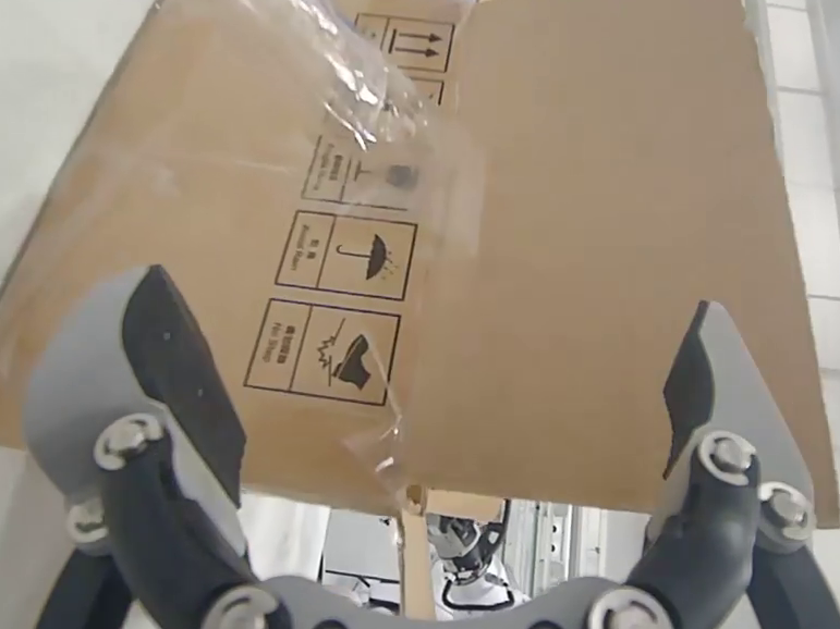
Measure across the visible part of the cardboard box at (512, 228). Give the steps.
Physical span ≈ 28.5 cm
Edges: (41, 213), (793, 238)
Span in pixels = √((793 − 41)² + (238 − 213)²) = 752 px
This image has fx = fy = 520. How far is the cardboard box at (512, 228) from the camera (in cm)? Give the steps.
Depth = focal length × physical span ÷ span in pixels = 520 × 28.5 ÷ 752 = 19.7 cm
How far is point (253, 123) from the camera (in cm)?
23.2
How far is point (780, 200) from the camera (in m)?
0.176
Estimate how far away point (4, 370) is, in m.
0.182
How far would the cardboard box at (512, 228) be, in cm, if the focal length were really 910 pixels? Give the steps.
Depth = focal length × physical span ÷ span in pixels = 910 × 28.5 ÷ 752 = 34.5 cm
